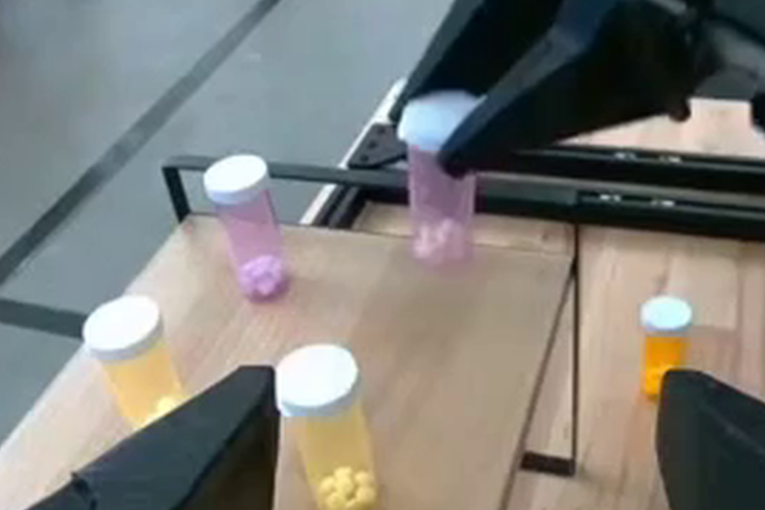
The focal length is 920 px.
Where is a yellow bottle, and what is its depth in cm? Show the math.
Position in the image: (318, 372)
Edges: (296, 439), (366, 426)
Size in the image = √((366 − 296)² + (439 − 426)²) = 71 px
Actual size ≈ 2.2 cm
Depth = focal length × actual size / size in the image = 920 × 2.2 / 71 = 28.5 cm
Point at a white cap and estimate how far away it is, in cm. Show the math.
Position in the image: (123, 330)
Edges: (83, 341), (158, 316)
Size in the image = √((158 − 83)² + (341 − 316)²) = 79 px
Actual size ≈ 2.6 cm
Depth = focal length × actual size / size in the image = 920 × 2.6 / 79 = 30.3 cm
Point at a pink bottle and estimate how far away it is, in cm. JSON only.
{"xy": [236, 179], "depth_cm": 37.5}
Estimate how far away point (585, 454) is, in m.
0.49
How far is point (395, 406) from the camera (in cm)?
34.6
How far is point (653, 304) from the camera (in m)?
0.49
